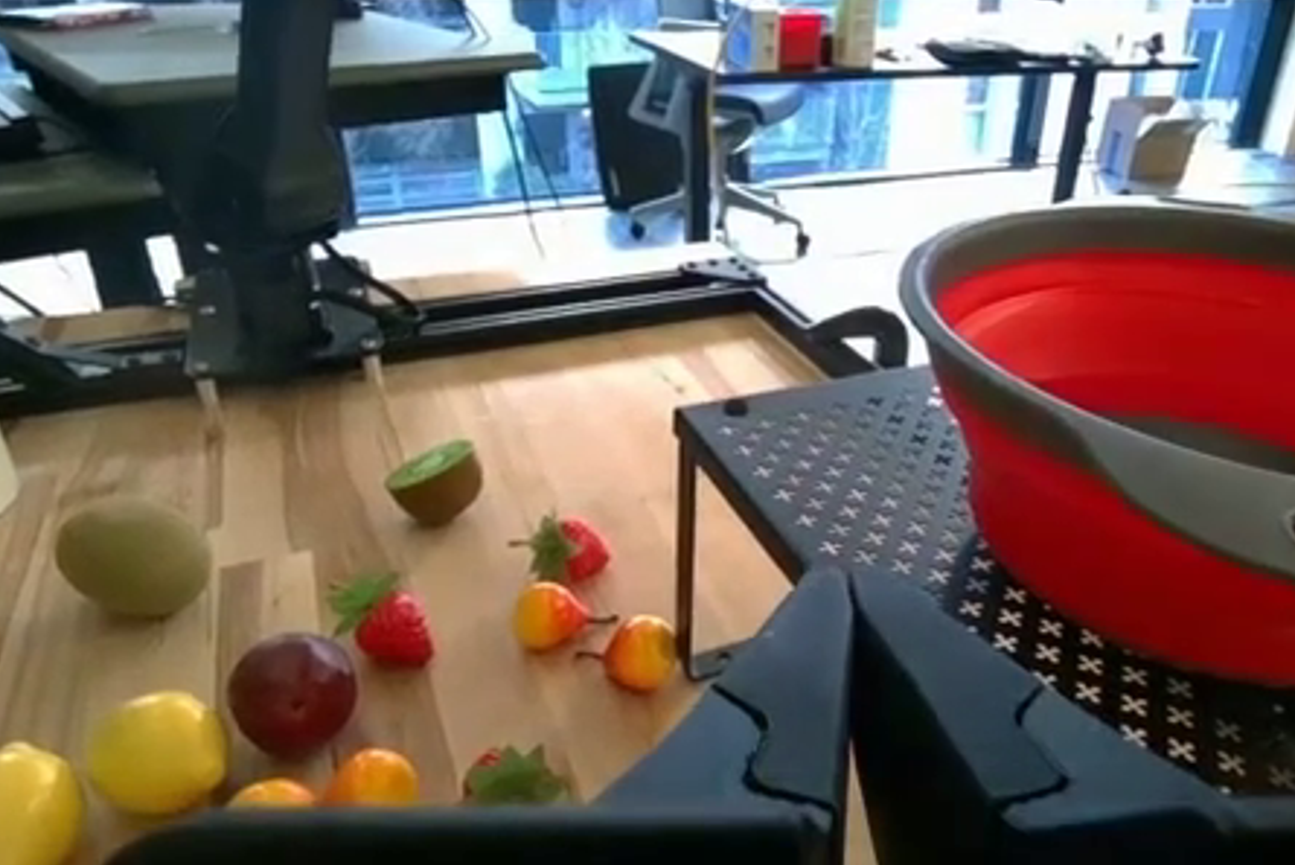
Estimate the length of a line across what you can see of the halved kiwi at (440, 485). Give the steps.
True size ≈ 4.5 cm
Edges: (399, 506), (477, 467)
Size in the image = sqrt((477 - 399)^2 + (506 - 467)^2) = 87 px
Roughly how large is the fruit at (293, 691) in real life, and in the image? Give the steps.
True size ≈ 4.6 cm
Edges: (257, 647), (331, 737)
Size in the image = sqrt((331 - 257)^2 + (737 - 647)^2) = 117 px
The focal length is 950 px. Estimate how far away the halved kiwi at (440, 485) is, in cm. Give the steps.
Depth = focal length * true size / size in the image = 950 * 4.5 / 87 = 49.1 cm
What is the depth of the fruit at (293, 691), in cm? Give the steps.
Depth = focal length * true size / size in the image = 950 * 4.6 / 117 = 37.4 cm
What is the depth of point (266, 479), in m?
0.558
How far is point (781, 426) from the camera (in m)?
0.357
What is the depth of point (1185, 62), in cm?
306.9
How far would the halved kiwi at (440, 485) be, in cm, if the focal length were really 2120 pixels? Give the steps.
Depth = focal length * true size / size in the image = 2120 * 4.5 / 87 = 109.7 cm
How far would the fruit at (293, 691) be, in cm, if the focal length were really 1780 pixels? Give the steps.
Depth = focal length * true size / size in the image = 1780 * 4.6 / 117 = 70.0 cm
